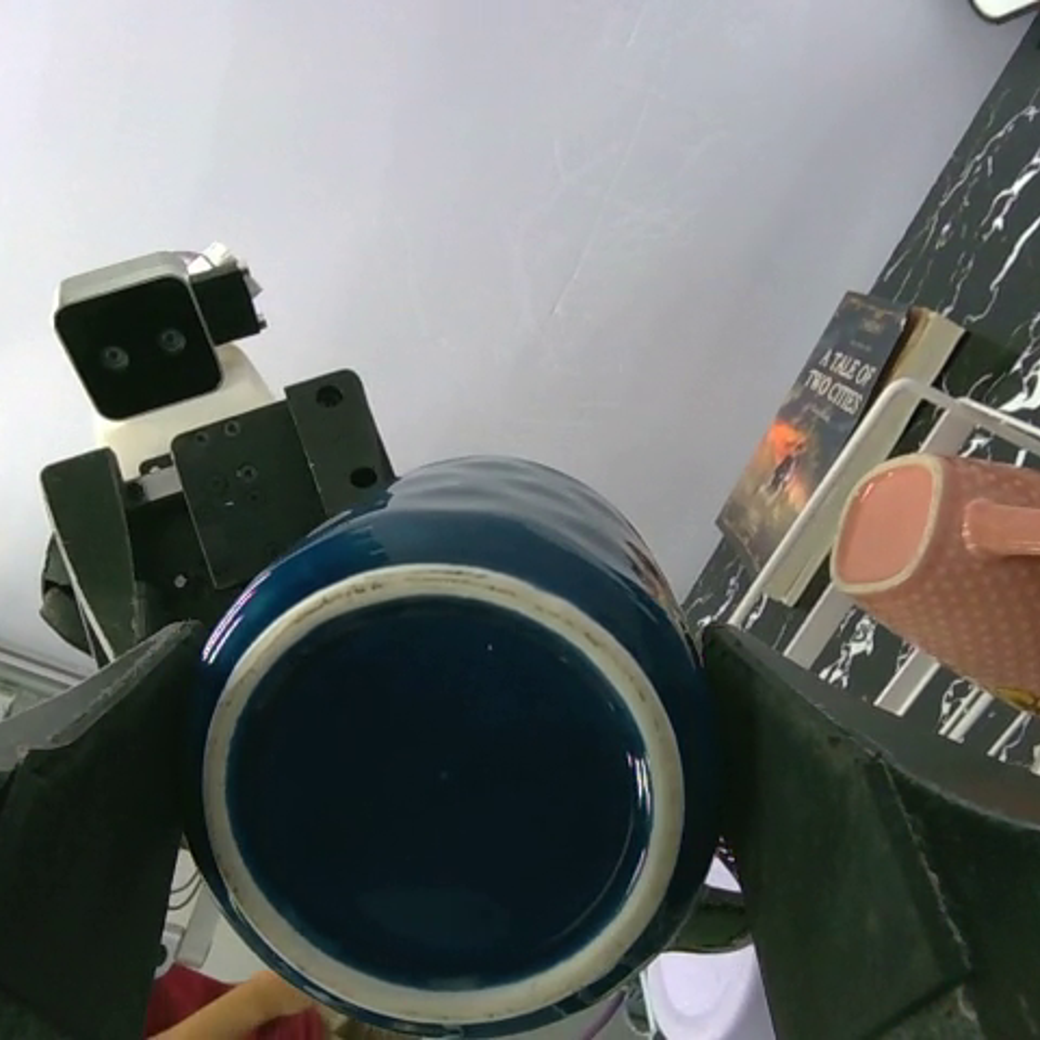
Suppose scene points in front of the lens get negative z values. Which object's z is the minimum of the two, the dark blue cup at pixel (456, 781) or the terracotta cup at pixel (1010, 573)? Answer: the terracotta cup
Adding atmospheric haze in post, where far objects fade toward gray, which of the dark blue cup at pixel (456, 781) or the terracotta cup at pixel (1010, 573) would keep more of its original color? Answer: the dark blue cup
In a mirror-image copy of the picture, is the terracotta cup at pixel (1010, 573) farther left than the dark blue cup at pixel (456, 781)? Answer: yes
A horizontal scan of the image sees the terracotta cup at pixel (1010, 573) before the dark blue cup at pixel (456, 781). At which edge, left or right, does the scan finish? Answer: left
